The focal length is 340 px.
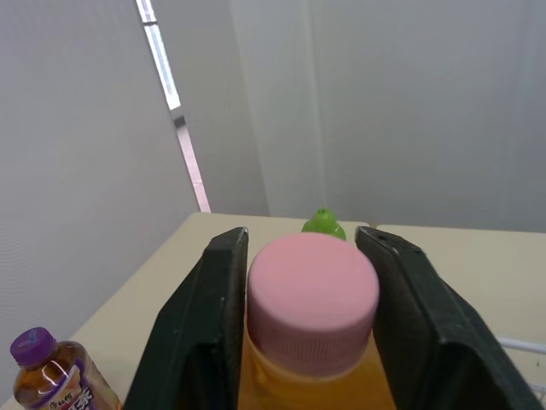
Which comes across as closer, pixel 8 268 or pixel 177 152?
pixel 8 268

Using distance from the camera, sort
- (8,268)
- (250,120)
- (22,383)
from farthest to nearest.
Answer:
1. (250,120)
2. (8,268)
3. (22,383)

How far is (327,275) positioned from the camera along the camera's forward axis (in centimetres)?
7.6

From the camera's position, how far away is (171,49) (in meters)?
0.730

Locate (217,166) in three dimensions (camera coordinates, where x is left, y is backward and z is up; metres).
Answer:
(0.142, -0.840, 0.097)

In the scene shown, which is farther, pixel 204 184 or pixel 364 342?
pixel 204 184

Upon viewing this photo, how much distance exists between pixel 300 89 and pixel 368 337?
898 millimetres

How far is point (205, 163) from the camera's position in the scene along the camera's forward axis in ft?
2.792

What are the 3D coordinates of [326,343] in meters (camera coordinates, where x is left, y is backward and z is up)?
(-0.010, -0.068, -0.028)

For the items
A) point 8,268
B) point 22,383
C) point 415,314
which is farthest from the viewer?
point 8,268

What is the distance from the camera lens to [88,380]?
305mm

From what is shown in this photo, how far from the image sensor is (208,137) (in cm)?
80.5

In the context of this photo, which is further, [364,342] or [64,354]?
[64,354]

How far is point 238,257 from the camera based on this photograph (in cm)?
7.6

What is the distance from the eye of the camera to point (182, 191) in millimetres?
828

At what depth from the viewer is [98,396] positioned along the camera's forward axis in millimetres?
316

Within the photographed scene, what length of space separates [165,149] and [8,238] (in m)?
0.348

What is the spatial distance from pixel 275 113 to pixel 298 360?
77.1cm

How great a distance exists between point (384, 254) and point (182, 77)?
0.780 meters

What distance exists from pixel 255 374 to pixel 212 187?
823mm

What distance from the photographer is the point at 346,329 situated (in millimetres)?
67

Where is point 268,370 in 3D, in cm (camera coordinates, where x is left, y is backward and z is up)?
(0.1, -7.7, -3.8)

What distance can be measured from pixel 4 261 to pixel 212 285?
63.5 centimetres
